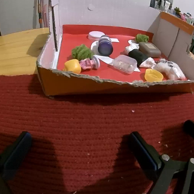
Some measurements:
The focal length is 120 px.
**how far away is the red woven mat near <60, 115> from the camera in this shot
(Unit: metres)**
0.120m

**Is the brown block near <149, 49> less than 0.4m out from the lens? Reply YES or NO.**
YES

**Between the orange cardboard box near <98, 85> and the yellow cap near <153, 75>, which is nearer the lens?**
the orange cardboard box

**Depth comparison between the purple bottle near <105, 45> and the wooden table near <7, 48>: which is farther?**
the wooden table

